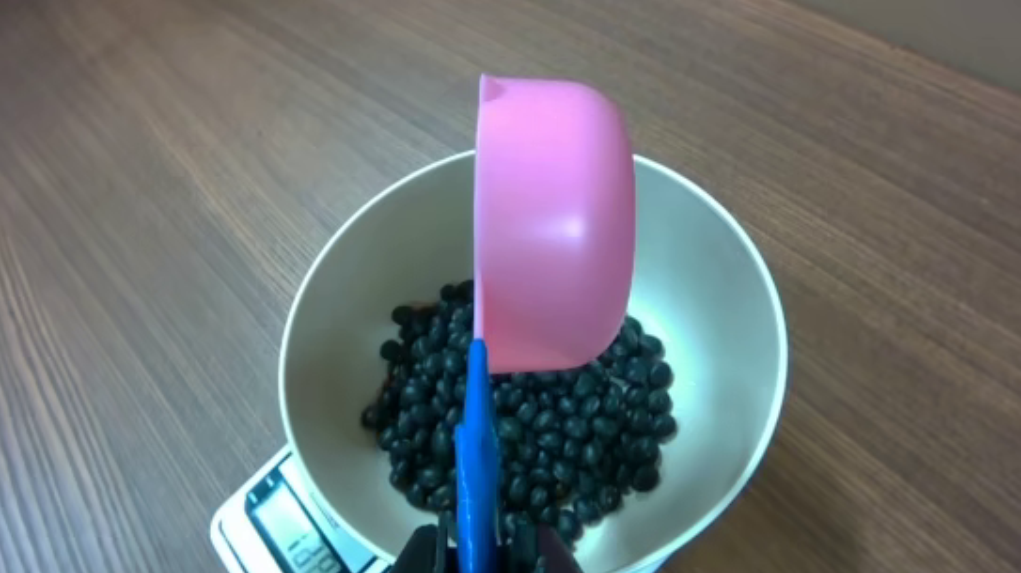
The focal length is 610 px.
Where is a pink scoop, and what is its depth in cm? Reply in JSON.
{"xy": [553, 143], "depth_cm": 12.5}
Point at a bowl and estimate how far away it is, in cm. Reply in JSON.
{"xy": [397, 250], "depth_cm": 25.5}
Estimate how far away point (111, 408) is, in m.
0.34
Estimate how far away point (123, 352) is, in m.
0.36
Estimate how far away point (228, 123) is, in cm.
44.3
